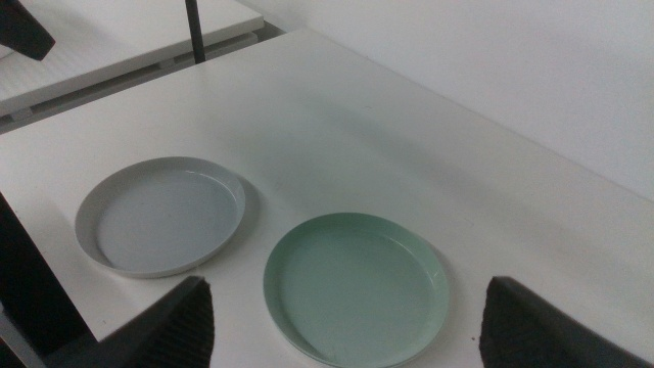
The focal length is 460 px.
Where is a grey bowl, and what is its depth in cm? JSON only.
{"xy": [164, 214], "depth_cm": 53.9}
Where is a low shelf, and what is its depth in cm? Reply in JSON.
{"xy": [122, 41], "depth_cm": 87.1}
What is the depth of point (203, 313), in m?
0.108
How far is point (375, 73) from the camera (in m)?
0.801
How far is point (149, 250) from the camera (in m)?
0.497
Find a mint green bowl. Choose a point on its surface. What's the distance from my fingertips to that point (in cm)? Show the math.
Where the fingertips would meet: pixel (348, 311), depth ~ 11.9 cm
Mint green bowl: pixel (357, 286), depth ~ 46.6 cm
Forward = object depth - fingertip depth = 46.6 - 11.9 = 34.7 cm
Right of the fingertips ~ 3.0 cm
Down from the fingertips ~ 6.9 cm
Straight-line distance = sqrt(forward**2 + right**2 + down**2) = sqrt(34.7**2 + 3.0**2 + 6.9**2) = 35.5 cm
